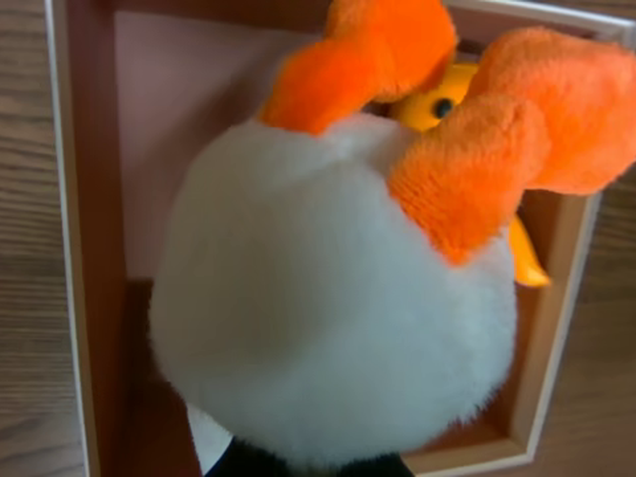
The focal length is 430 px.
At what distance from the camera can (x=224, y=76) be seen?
20.7cm

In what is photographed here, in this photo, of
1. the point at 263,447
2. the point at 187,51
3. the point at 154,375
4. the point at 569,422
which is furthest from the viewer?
the point at 569,422

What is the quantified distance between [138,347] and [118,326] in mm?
43

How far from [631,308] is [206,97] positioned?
0.34m

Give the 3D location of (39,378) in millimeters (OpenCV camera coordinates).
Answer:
(-148, 74, 226)

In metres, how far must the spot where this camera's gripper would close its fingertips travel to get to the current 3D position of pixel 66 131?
0.10

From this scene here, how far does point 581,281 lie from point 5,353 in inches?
14.06

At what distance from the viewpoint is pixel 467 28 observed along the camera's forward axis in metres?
0.17

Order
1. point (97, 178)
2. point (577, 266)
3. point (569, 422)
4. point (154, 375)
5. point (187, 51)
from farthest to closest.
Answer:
point (569, 422) > point (154, 375) > point (187, 51) > point (577, 266) > point (97, 178)

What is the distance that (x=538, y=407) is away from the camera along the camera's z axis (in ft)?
0.64

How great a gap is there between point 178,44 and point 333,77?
153 millimetres

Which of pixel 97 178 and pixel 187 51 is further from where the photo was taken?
pixel 187 51

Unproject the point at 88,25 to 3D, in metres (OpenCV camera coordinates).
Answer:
(-0.076, -0.070, 0.140)

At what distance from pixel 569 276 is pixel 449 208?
0.475 feet

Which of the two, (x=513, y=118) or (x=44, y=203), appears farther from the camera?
(x=44, y=203)

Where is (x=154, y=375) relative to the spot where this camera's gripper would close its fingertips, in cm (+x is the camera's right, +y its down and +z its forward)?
(-9.0, 4.2, 14.2)

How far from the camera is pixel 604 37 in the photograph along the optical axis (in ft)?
0.51

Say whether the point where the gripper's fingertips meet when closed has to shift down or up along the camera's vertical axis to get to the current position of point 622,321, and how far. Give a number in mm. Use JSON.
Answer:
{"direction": "down", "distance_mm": 29}

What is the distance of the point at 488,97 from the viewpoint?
0.07 m

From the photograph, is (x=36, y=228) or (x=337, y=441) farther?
(x=36, y=228)

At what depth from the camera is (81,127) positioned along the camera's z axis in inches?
5.28

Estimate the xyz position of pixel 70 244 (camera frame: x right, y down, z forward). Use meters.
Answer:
(-0.075, 0.002, 0.130)

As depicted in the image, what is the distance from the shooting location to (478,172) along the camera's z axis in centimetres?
6.4

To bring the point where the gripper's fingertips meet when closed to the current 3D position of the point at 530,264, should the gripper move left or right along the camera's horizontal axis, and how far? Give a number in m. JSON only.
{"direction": "right", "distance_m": 0.094}

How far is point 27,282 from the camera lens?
21.2 cm

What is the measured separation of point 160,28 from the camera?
19.6cm

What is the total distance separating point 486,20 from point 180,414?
22.2 centimetres
